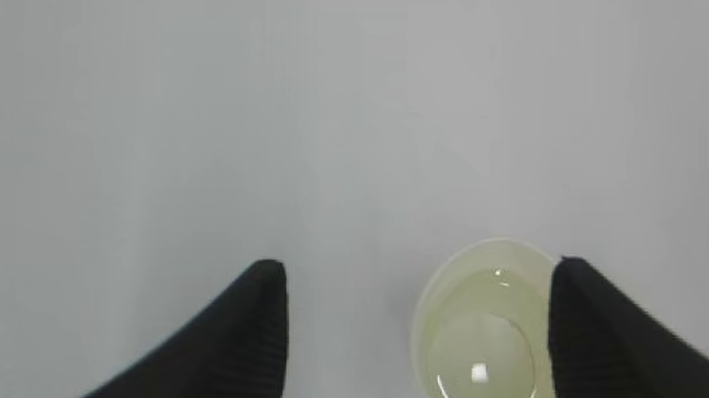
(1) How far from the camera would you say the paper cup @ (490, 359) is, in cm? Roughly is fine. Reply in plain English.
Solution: The depth is 31 centimetres.
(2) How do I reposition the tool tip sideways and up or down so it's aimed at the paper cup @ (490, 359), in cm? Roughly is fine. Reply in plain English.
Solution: The move is 4 centimetres right and 14 centimetres down.
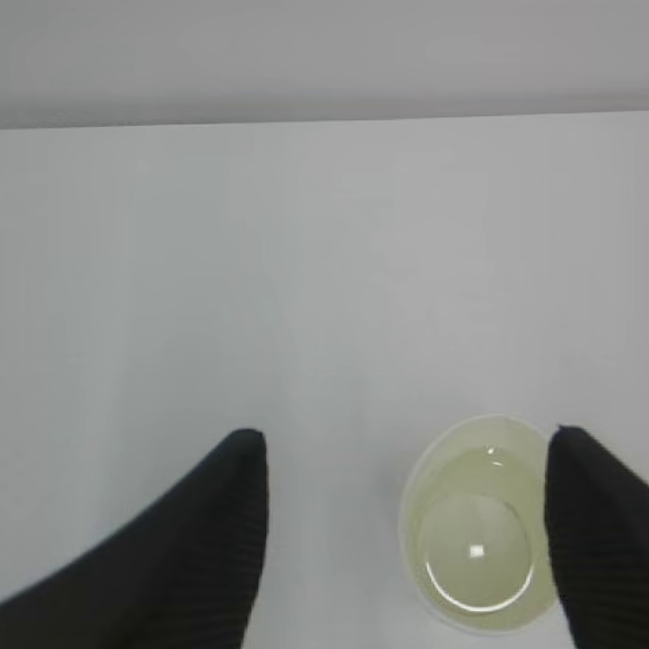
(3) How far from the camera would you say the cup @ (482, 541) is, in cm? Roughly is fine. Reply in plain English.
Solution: The depth is 31 centimetres.
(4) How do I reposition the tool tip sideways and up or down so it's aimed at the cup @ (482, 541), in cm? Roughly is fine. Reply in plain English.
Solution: The move is 4 centimetres right and 15 centimetres down.
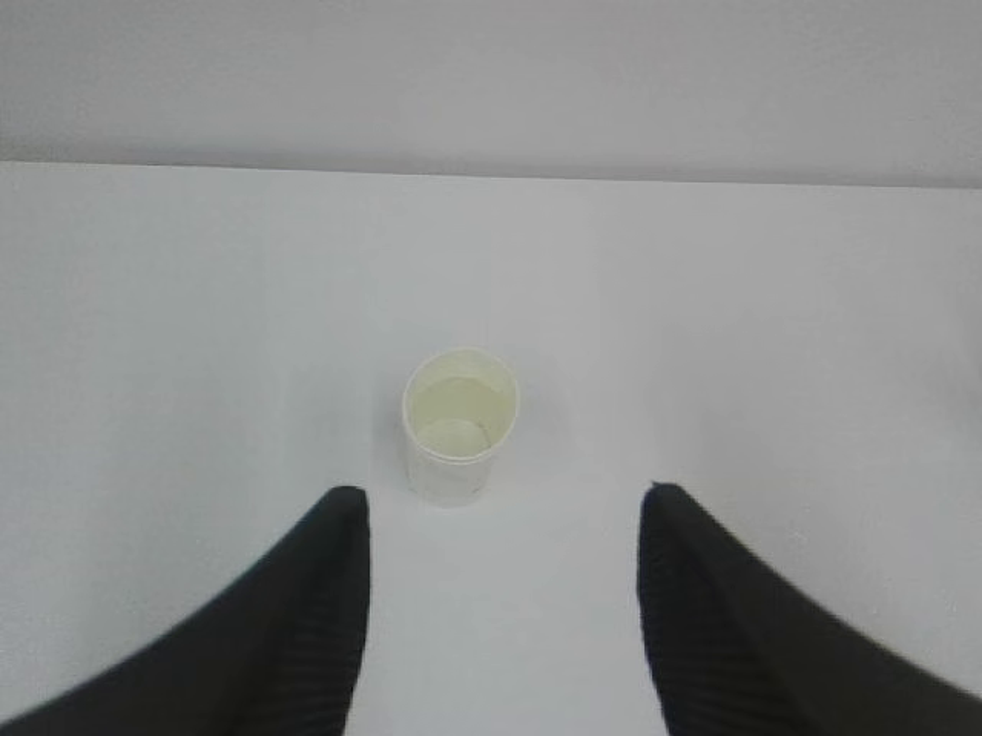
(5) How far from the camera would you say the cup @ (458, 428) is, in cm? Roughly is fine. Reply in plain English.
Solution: The depth is 50 centimetres.
